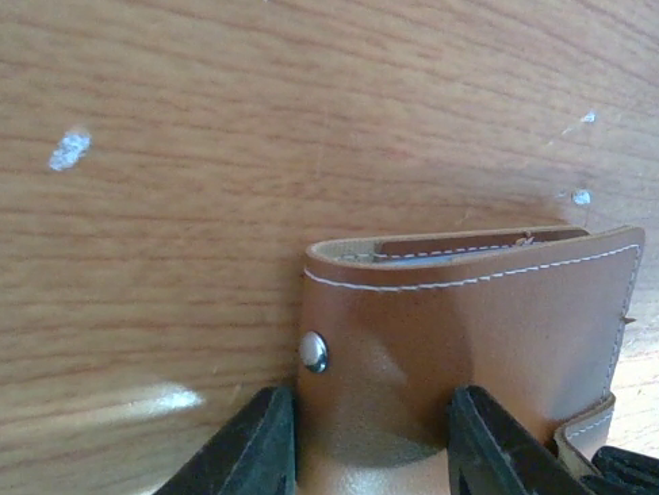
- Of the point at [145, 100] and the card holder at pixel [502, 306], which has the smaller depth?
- the point at [145, 100]
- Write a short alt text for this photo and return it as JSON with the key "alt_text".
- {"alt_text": "A brown leather wallet with pale stitching between black gripper fingers on a wood-grain surface."}
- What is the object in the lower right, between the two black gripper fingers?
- A brown leather wallet
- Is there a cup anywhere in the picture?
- No, there is no cup in the picture.
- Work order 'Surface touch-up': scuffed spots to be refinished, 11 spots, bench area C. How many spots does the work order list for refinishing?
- The work order lists 11 spots for refinishing.
